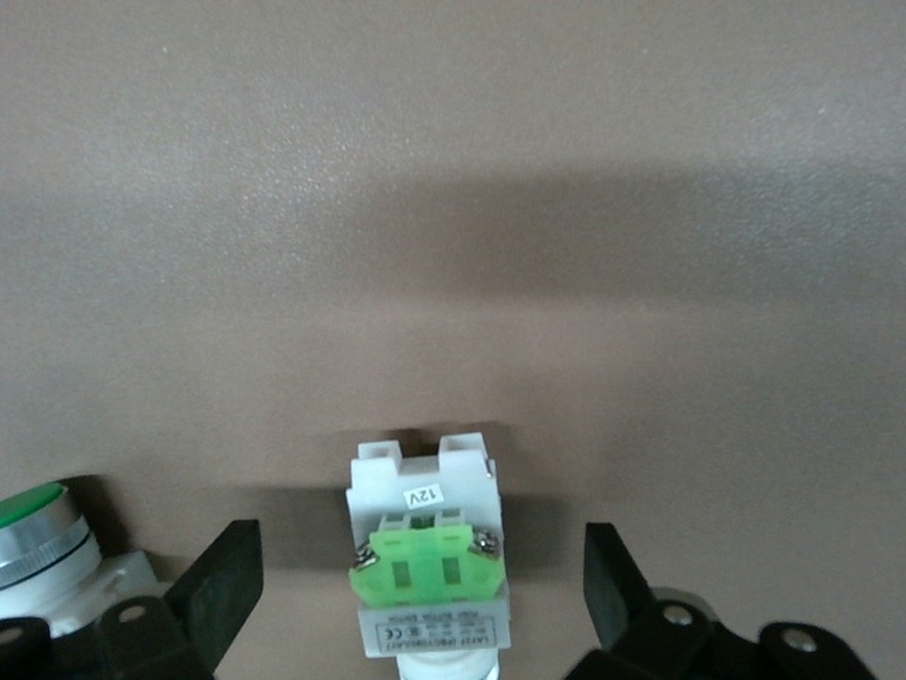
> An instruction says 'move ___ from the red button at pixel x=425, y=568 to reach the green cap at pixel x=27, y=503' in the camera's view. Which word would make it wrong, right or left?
Right
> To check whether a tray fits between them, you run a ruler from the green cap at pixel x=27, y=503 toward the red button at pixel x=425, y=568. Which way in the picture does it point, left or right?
Right
